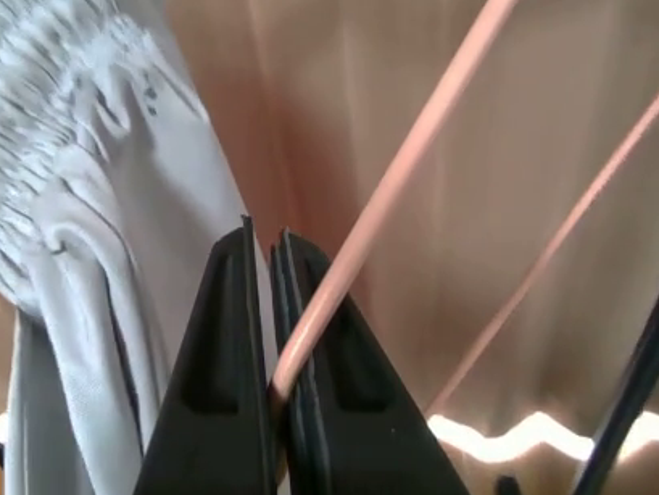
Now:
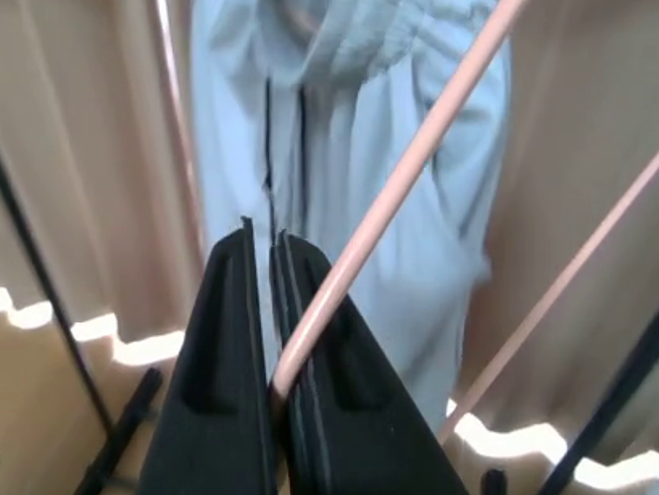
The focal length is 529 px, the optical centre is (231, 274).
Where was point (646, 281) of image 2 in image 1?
[604, 253]
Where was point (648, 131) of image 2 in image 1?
[569, 113]
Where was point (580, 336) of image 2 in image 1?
[554, 319]
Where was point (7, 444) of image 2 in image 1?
out of view
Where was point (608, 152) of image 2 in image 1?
[535, 142]
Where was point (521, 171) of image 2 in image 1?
[453, 180]
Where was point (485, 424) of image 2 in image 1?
[484, 423]
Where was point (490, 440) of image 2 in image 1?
[494, 439]
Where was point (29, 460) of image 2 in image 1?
out of view
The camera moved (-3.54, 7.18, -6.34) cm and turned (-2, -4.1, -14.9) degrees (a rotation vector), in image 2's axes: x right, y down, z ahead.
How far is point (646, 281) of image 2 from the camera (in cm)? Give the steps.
Same point in image 1: (604, 253)
Lens distortion: small
Corrected for the turn = (604, 253) rotated by (2, 4.1, 14.9) degrees = (658, 340)
Shift in y = 340 − 281 = 59 px
Pixels from centre = 340 − 274 = 66 px
Depth = (focal length × move down − pixels from centre × move ahead) ÷ shift = (529 × 7.18 − 66 × (-6.34)) ÷ 59 = (3798.22 − (-418.44)) ÷ 59 = 4216.66 ÷ 59 = 71.5 cm
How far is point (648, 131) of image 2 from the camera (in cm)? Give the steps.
Same point in image 1: (569, 113)
Lens distortion: small
Corrected for the turn = (569, 113) rotated by (2, 4.1, 14.9) degrees = (663, 187)
Shift in y = 187 − 131 = 56 px
Pixels from centre = 187 − 274 = -87 px
Depth = (focal length × move down − pixels from centre × move ahead) ÷ shift = (529 × 7.18 − (-87) × (-6.34)) ÷ 56 = (3798.22 − 551.58) ÷ 56 = 3246.64 ÷ 56 = 58.0 cm
